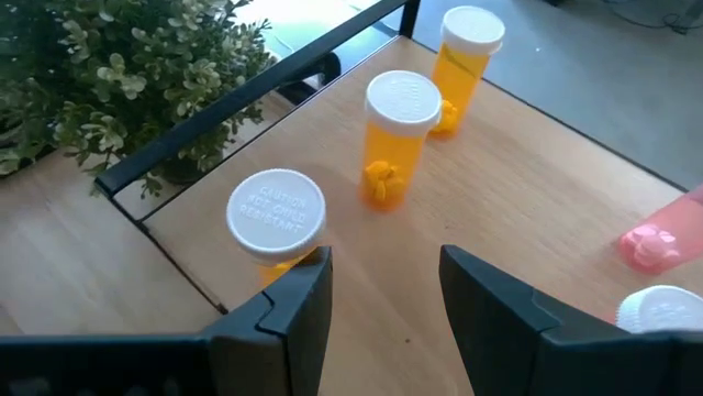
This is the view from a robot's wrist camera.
Of the black frame rail at x=303, y=61 and the white cap at x=277, y=199, which is a longer way from the camera?
The black frame rail.
For a 0.01 m opening, is the white cap at x=277, y=199 narrow enough? (yes/no)
No.
Could you tell me how far apart the black frame rail at x=303, y=61 and the white cap at x=277, y=199 really are?
About 0.10 m.
